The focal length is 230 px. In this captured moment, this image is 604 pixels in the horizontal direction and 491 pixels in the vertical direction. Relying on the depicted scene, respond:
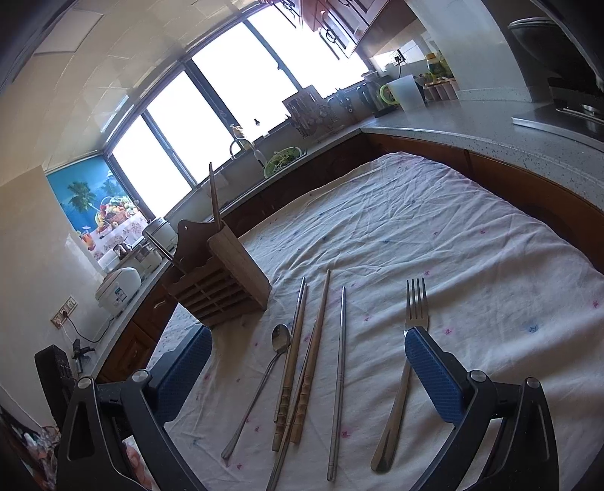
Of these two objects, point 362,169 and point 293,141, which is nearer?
point 362,169

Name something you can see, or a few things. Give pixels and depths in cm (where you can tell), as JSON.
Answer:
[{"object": "sink", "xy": [279, 162]}, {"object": "fork", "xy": [399, 403], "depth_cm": 14.3}, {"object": "spoon", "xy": [261, 382], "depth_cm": 23.8}, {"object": "metal chopstick", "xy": [340, 378], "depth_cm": 19.2}, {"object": "rice cooker", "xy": [119, 289], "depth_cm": 107.5}]

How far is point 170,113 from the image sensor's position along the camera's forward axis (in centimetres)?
164.0

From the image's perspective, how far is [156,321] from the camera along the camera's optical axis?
3.529 feet

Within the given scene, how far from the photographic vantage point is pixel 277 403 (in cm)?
20.6

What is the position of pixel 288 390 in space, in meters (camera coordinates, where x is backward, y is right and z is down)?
(-0.210, -0.019, 0.133)

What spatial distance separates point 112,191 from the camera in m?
1.716

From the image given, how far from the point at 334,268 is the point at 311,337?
11.8cm

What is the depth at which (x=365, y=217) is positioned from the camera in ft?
1.328

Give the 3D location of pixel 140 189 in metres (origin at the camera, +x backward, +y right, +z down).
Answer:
(-2.005, -1.842, -0.776)

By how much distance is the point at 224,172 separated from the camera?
1.788 meters

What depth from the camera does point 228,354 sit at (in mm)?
314

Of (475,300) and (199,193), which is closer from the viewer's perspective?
(475,300)

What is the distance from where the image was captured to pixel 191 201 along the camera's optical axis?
1.924m

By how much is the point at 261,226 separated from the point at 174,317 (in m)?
0.371

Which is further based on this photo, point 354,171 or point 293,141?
point 293,141

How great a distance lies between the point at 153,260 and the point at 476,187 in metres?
1.843

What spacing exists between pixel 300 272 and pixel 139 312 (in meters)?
1.120
